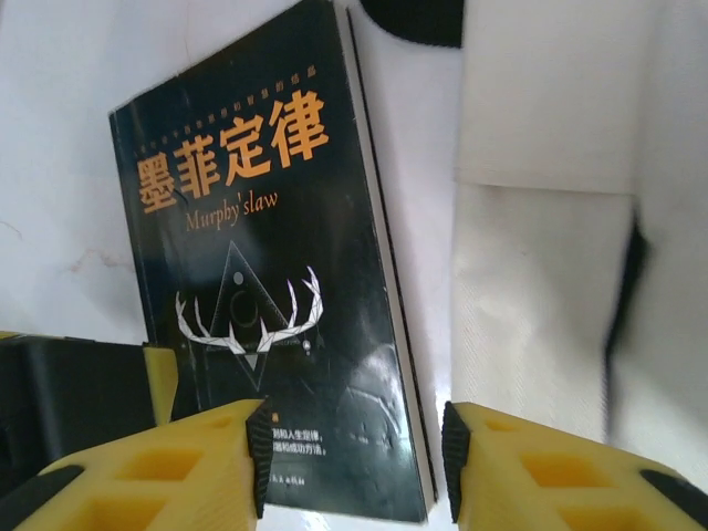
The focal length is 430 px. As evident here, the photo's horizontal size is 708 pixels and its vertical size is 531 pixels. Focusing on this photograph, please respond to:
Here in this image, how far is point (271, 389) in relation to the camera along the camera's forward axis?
0.195 metres

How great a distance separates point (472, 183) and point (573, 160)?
3.1 cm

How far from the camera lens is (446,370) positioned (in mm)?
166

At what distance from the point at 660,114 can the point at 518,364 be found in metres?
0.079

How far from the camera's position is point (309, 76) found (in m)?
0.174

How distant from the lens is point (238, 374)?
0.203 metres

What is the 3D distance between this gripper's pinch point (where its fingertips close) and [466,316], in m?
0.066

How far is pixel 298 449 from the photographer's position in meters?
0.190

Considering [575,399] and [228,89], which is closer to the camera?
[575,399]

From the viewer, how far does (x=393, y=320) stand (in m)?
0.166

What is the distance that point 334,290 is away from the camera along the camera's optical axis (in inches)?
6.88

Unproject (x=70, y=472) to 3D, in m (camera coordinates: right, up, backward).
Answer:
(-0.040, -0.030, -0.062)

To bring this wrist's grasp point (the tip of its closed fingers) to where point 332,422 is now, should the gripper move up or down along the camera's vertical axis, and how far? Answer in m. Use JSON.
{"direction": "down", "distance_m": 0.032}

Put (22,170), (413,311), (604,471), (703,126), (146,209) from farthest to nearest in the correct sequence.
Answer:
(22,170) > (146,209) > (413,311) > (703,126) > (604,471)

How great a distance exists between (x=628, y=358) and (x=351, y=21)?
0.518ft

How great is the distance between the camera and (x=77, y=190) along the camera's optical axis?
0.895ft

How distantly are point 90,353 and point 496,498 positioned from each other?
0.132 meters

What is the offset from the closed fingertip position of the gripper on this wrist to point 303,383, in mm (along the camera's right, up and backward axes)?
(-22, -17, -92)

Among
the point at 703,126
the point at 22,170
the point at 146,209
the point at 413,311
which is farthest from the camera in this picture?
the point at 22,170

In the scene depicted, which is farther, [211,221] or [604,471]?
[211,221]

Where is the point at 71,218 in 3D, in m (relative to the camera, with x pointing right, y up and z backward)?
(-0.181, 0.029, -0.278)

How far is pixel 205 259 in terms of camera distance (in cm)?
20.7

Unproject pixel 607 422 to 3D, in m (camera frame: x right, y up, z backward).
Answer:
(0.073, -0.045, -0.122)

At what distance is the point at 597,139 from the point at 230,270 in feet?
0.500

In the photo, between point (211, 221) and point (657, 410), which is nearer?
point (657, 410)

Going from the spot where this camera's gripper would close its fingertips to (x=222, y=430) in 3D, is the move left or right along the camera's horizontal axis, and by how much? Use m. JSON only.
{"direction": "left", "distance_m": 0.024}
